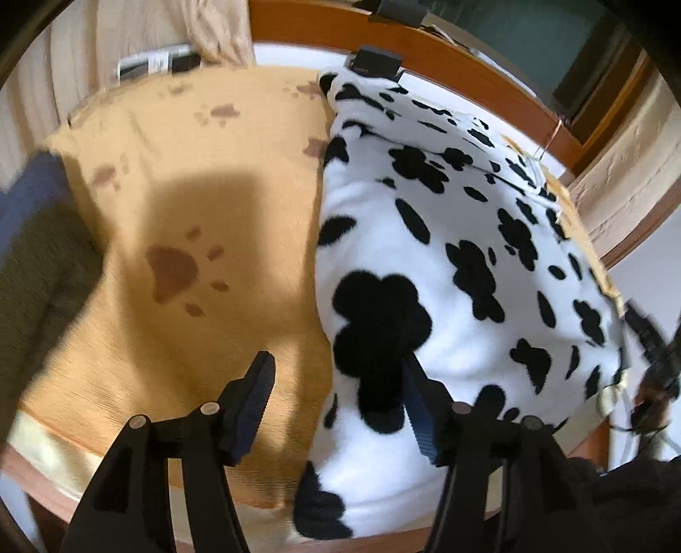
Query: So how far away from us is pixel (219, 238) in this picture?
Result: 17.2 cm.
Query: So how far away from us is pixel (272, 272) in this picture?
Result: 17.1 cm.
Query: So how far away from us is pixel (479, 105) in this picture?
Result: 48.2 cm.
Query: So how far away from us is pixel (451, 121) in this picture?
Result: 34.5 cm.
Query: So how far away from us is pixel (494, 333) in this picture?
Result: 18.1 cm.
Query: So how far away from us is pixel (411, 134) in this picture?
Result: 28.1 cm.
